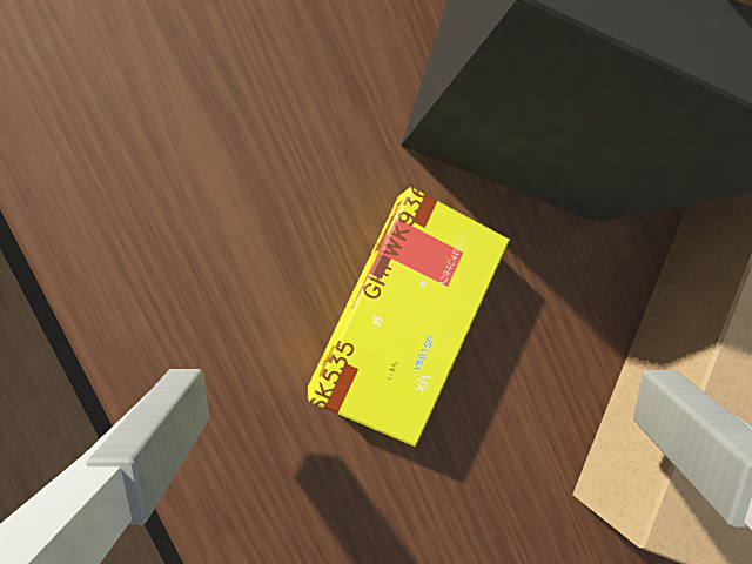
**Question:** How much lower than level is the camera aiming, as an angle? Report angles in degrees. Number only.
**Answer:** 80

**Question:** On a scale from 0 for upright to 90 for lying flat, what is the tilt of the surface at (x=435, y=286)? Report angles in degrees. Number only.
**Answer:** 90

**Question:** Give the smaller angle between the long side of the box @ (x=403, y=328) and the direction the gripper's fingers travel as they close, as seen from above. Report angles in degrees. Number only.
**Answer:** 64

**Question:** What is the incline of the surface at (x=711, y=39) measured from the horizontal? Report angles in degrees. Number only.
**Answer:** 0

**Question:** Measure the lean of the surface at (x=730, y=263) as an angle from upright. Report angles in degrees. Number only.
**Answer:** 0

